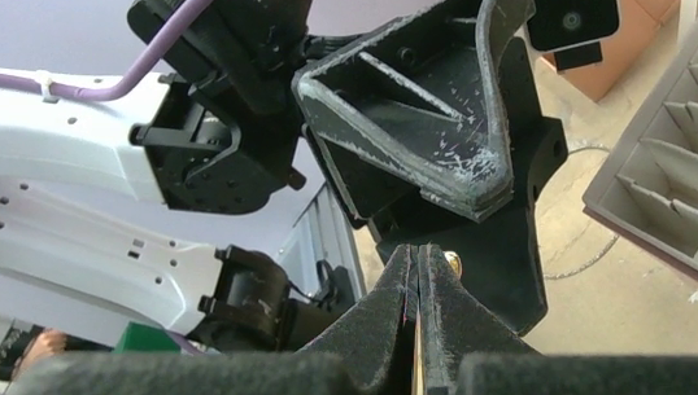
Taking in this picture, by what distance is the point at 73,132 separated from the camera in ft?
1.067

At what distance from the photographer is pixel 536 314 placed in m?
0.153

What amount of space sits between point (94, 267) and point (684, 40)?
0.414m

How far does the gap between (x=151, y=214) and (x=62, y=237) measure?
363 millimetres

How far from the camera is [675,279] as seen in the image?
0.934 feet

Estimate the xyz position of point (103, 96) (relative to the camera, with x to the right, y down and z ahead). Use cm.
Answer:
(-13.4, -5.6, 33.0)

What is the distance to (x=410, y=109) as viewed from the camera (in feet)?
0.590

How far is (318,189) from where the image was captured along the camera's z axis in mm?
808

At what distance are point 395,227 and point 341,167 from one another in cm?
3.3

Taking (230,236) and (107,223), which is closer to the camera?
(107,223)

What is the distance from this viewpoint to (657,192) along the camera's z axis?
0.246 m

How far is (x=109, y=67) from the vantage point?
685 millimetres

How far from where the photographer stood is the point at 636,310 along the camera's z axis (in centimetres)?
29.7

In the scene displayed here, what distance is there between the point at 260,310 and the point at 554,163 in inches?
12.40

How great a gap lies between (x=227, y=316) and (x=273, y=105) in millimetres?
238

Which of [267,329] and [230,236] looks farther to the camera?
[230,236]

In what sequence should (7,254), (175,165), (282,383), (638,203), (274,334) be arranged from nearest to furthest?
(282,383) → (638,203) → (175,165) → (7,254) → (274,334)

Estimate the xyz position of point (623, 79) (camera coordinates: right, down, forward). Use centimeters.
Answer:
(19.8, -8.6, 38.5)

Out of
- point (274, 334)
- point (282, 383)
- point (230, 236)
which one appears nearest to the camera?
point (282, 383)

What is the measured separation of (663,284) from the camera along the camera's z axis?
0.289 meters

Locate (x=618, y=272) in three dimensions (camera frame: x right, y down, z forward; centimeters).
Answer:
(16.1, 4.5, 31.9)

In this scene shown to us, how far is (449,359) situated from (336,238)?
2.042ft

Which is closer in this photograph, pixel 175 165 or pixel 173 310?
pixel 175 165
